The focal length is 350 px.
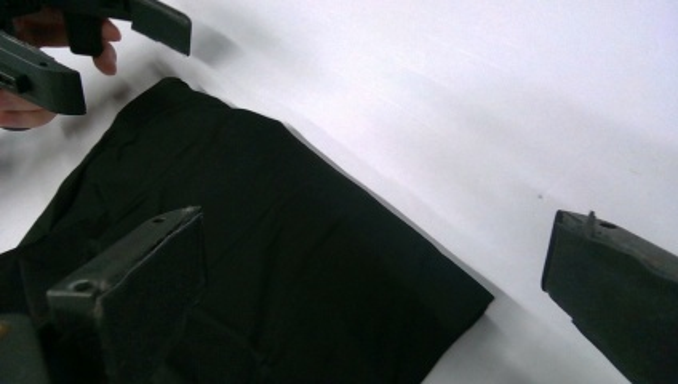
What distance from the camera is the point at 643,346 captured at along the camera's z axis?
0.204 ft

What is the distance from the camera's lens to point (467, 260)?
12.9 cm

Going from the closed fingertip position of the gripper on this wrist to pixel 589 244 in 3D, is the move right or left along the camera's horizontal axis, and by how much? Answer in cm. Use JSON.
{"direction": "right", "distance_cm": 4.4}

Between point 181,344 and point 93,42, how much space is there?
204 millimetres

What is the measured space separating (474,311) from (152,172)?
0.625 feet

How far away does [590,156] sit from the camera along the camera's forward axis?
0.131 m

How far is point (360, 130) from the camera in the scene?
17.5 cm

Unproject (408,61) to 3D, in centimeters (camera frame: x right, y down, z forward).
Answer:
(3.7, -7.0, 18.6)

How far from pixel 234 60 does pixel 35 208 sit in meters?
0.172

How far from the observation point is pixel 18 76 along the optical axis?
0.493 feet

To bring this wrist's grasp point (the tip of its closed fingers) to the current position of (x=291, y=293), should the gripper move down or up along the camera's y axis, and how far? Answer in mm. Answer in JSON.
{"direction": "down", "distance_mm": 36}

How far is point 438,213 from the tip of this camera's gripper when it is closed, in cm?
4.3

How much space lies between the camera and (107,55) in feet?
0.798

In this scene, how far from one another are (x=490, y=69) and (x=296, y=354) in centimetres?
15.3

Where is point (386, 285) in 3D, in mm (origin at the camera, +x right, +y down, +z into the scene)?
(18, 36, 132)

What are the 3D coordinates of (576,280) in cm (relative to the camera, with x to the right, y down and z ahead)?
(5.2, 2.0, 7.6)

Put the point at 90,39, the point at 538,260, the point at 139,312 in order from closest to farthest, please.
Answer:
the point at 139,312, the point at 538,260, the point at 90,39

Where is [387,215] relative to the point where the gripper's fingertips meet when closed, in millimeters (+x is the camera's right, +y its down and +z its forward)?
(12, 3, 33)

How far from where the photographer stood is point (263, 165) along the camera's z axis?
0.596 ft

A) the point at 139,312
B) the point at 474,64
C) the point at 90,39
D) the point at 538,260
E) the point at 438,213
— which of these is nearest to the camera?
the point at 139,312

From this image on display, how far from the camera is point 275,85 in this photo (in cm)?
21.3

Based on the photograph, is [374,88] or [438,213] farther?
[374,88]

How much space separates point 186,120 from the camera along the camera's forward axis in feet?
0.711

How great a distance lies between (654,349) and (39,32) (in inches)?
13.09

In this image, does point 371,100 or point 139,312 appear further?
point 371,100

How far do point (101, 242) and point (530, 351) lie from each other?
21.7 cm

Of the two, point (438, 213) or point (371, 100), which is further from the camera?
point (371, 100)
